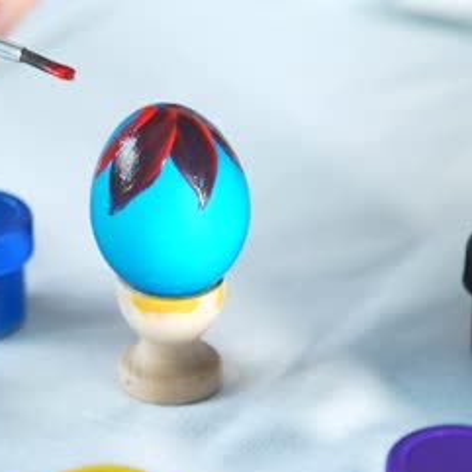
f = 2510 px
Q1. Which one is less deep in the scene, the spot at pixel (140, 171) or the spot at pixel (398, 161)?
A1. Measured from the camera, the closer of the spot at pixel (140, 171) and the spot at pixel (398, 161) is the spot at pixel (140, 171).

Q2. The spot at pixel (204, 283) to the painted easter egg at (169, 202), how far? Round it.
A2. Between the spot at pixel (204, 283) and the painted easter egg at (169, 202), the distance is 0.03 m.

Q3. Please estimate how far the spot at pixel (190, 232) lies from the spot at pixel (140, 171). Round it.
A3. Measured in 3D, the distance from the spot at pixel (190, 232) to the spot at pixel (140, 171) is 0.02 m.

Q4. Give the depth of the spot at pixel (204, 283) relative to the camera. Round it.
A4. The depth of the spot at pixel (204, 283) is 0.71 m.

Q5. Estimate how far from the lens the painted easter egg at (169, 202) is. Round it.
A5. Looking through the camera, the painted easter egg at (169, 202) is about 0.69 m away.

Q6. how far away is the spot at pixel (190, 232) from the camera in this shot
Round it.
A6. As far as I can tell, the spot at pixel (190, 232) is 0.69 m from the camera.

